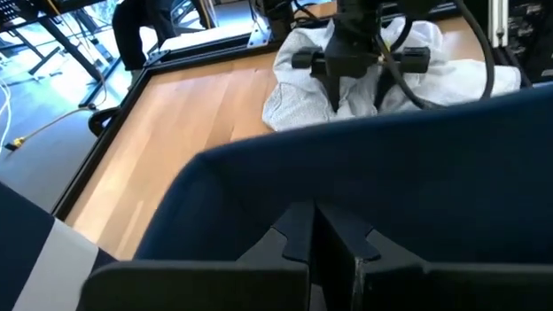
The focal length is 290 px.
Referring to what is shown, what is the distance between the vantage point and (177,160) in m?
0.530

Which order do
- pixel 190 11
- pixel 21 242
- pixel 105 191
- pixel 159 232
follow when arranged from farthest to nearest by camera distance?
pixel 190 11 → pixel 105 191 → pixel 21 242 → pixel 159 232

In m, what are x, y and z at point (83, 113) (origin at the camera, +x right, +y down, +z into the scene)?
(-2.008, -0.434, 2.986)

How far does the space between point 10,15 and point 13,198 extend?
8.918 ft

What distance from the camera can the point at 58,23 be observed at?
111.92 inches

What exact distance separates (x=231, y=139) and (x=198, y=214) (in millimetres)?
413

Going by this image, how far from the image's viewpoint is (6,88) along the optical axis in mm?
3971

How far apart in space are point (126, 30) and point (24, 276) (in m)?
2.955

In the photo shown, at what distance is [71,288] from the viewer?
0.291 m

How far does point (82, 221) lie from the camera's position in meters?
0.502

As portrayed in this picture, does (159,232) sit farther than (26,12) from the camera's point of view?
No

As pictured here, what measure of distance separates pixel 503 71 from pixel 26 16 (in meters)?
2.851

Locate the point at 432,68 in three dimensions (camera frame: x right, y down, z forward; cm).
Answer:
(23.0, -12.8, 41.7)

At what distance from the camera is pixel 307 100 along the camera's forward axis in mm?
448

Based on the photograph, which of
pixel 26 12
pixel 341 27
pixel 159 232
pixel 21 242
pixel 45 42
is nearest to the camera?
pixel 159 232

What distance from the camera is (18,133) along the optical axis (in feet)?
10.138

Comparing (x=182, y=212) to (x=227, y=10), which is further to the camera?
(x=227, y=10)

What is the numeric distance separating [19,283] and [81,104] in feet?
11.335

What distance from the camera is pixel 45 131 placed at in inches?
116.95

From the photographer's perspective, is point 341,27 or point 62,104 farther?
point 62,104

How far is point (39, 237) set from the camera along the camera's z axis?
0.261m

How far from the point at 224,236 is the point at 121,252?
38.7 centimetres

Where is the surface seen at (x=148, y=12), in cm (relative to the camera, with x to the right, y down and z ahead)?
(-111.4, -124.1, 249.8)
